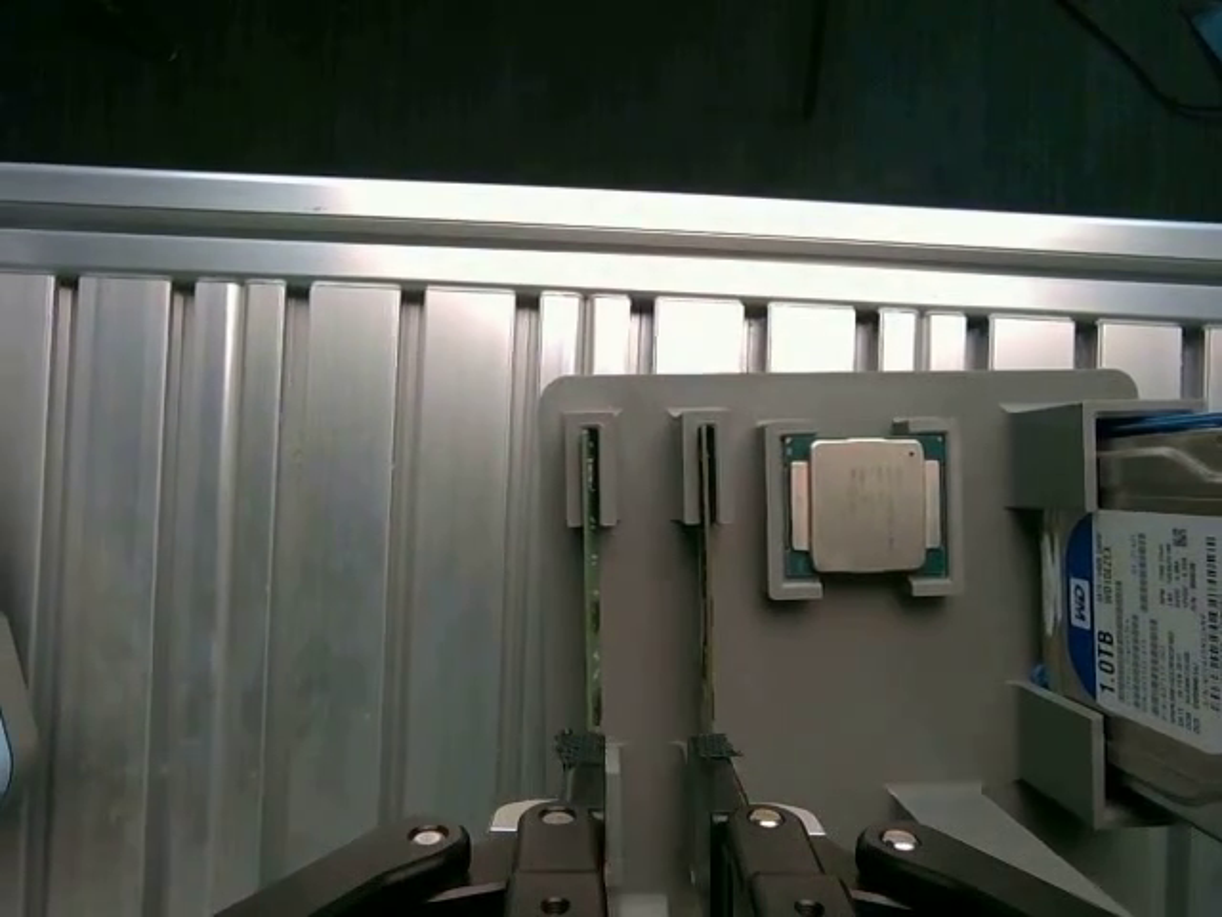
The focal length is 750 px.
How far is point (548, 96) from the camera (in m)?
1.128
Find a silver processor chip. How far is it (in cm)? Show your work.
Pixel: (867, 482)
Endpoints: (868, 440), (868, 572)
Size in the image = 572 - 440 = 132 px
Actual size ≈ 4.2 cm
Distance = focal length × actual size / size in the image = 750 × 4.2 / 132 = 23.9 cm
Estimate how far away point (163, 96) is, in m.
1.099
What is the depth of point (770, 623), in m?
0.252
